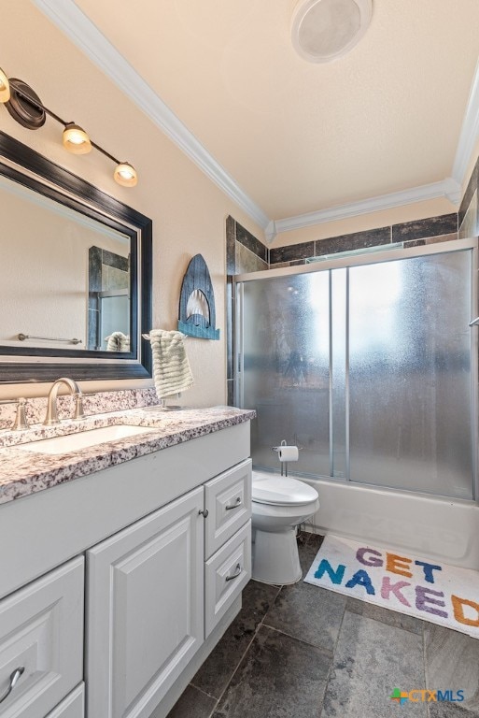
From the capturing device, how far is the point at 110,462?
0.74 meters

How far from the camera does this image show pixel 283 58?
1.42m

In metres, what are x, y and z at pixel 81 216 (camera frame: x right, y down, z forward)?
(-0.64, -0.57, 1.30)

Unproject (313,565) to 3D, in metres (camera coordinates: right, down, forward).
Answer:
(0.41, 1.15, 1.81)

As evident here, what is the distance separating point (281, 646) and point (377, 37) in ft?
8.18

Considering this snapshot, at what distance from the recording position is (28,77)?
1122 mm

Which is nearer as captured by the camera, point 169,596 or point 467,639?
point 169,596

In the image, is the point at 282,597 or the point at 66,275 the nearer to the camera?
the point at 66,275

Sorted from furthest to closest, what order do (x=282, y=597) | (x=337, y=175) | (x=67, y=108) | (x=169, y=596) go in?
(x=337, y=175)
(x=282, y=597)
(x=67, y=108)
(x=169, y=596)

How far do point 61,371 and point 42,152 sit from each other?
780 millimetres

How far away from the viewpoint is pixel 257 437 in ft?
8.13

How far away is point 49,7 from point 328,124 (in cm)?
134

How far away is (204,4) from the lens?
1.21 meters

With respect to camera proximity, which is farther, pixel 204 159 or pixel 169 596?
pixel 204 159

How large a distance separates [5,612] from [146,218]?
1.52 metres

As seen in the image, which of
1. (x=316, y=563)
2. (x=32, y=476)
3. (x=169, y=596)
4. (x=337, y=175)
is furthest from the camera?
(x=337, y=175)

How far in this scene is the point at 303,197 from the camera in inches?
100

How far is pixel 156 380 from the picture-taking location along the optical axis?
1522mm

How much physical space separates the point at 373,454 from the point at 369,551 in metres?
0.56

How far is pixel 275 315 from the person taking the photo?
2455mm

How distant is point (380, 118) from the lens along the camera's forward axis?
5.79 feet

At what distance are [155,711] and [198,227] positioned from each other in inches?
85.0

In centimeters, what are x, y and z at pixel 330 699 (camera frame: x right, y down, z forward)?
(30, 113, 108)
